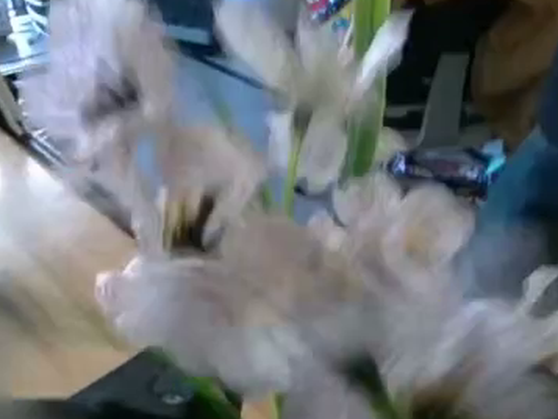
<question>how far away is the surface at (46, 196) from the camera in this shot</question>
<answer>About 613 mm</answer>
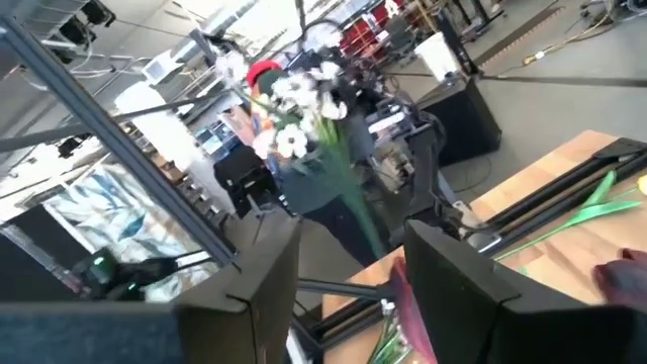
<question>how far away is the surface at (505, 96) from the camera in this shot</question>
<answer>About 3146 mm</answer>
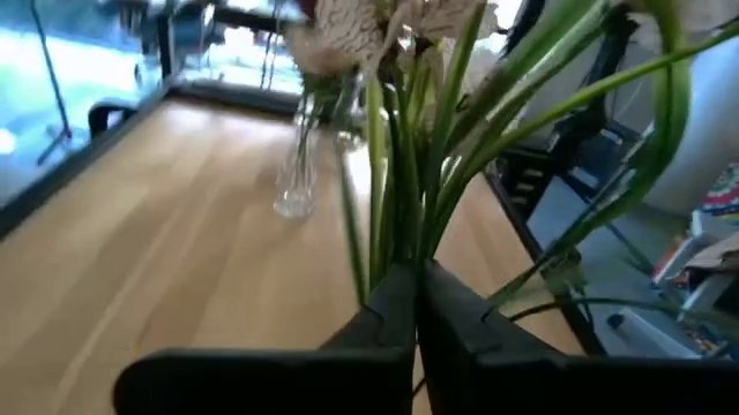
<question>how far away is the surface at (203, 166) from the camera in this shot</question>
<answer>About 628 mm</answer>
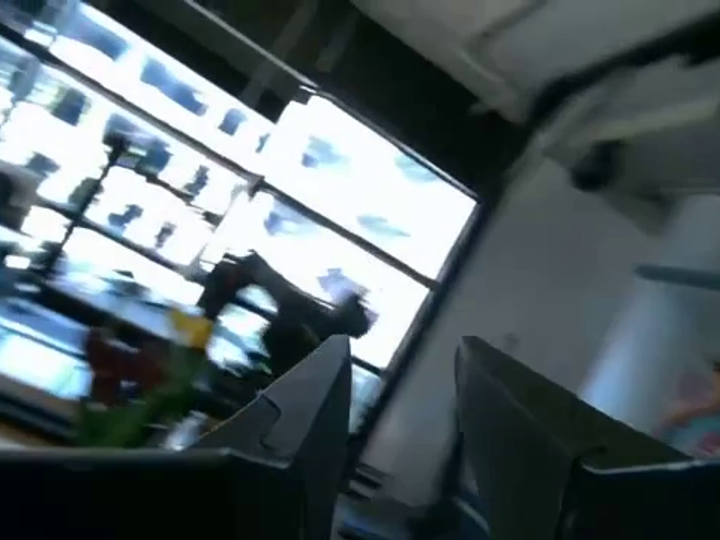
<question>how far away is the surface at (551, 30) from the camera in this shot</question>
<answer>About 2828 mm</answer>
